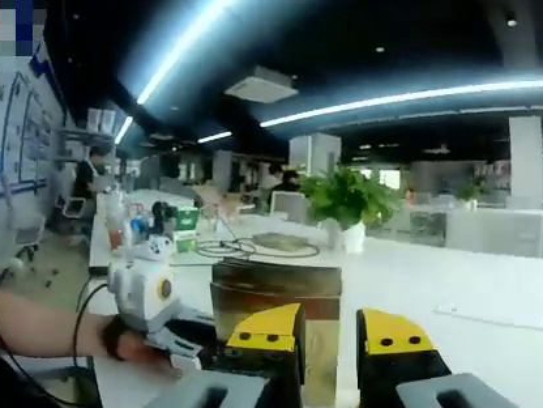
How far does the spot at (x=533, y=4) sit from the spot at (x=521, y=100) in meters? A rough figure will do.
Approximately 2.6 metres.
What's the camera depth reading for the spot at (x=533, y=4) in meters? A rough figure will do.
Approximately 1.2 metres.
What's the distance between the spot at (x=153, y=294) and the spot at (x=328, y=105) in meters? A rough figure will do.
Approximately 4.9 metres.
